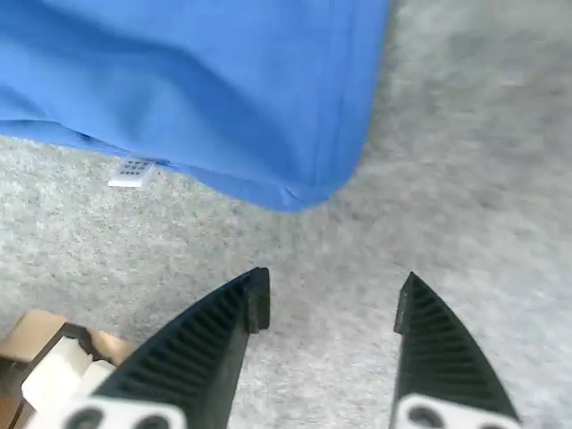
**Tell me which of the small label near column 132, row 170 and pixel column 169, row 105 is more distant from the lens. Reply in plain English.**
The small label near column 132, row 170, it's more distant.

**Seen from the camera, which is farther off, pixel column 345, row 42 or pixel column 341, row 390? Reply in plain English.**
Pixel column 341, row 390, I'd say.

**How far does pixel column 550, row 28 lie from the point of view of this shot? Reply in plain English.**
13.5 cm or so.

**Please report the distance between the lens and pixel column 179, row 147. Reply in plain English.**
I'd estimate 16.1 cm.

**which is deeper pixel column 215, row 349 or pixel column 392, row 127
Reply in plain English.**
It would be pixel column 392, row 127.

**Tell me how far it is between pixel column 345, row 42 and pixel column 169, row 105. Reply in plain English.**
About 7.0 cm.

**What distance is there between the small label near column 132, row 170 and pixel column 215, row 349? Reply in plain English.**
approx 11.4 cm

